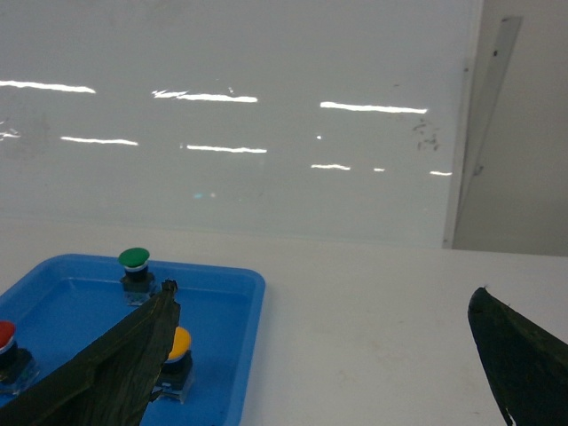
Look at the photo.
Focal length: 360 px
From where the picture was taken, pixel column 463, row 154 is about 66 centimeters away.
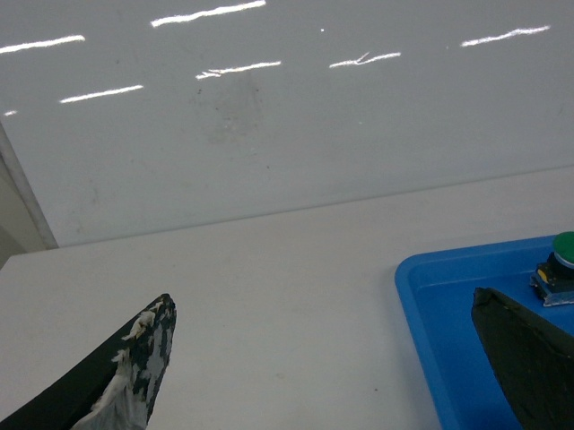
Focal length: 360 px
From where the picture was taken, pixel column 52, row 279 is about 51 centimeters away.
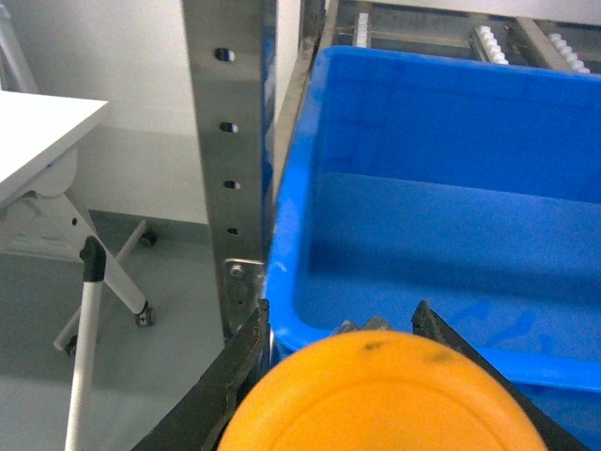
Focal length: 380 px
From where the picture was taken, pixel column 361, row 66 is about 37 centimeters away.
